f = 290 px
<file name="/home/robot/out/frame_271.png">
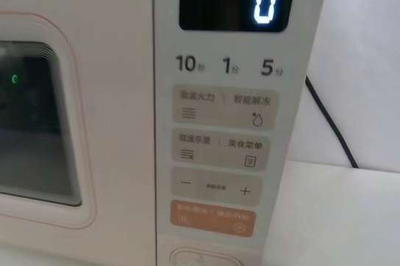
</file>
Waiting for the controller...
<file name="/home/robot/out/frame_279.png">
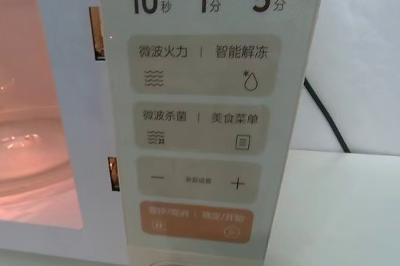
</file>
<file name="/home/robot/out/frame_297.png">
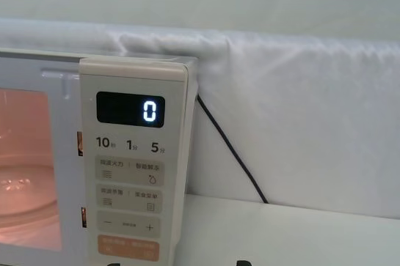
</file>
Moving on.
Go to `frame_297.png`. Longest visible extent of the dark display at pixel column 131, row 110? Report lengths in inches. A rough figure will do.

2 inches.

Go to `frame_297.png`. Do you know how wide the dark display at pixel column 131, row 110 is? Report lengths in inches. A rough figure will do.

Maybe 1 inch.

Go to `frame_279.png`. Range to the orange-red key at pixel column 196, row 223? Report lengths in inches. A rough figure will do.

That's 6 inches.

